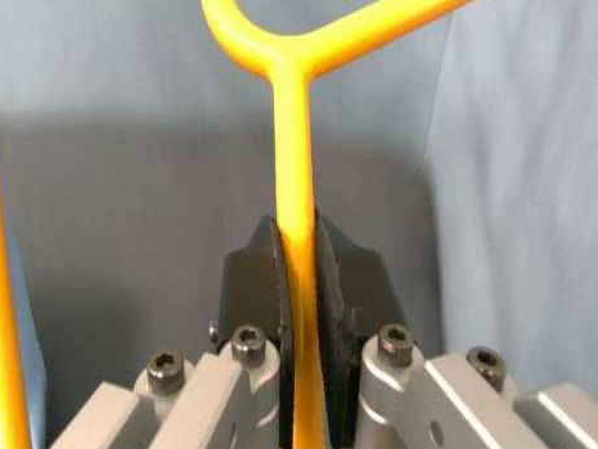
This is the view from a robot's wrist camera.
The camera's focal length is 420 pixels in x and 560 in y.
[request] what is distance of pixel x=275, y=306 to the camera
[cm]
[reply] 9.9 cm.
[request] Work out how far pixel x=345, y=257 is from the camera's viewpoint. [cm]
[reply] 11.5 cm.
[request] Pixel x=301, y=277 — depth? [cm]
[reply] 12.4 cm.
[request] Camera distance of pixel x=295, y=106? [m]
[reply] 0.135 m.
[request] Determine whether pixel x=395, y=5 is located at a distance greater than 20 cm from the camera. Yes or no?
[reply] No.
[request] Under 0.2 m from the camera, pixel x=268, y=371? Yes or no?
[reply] Yes.
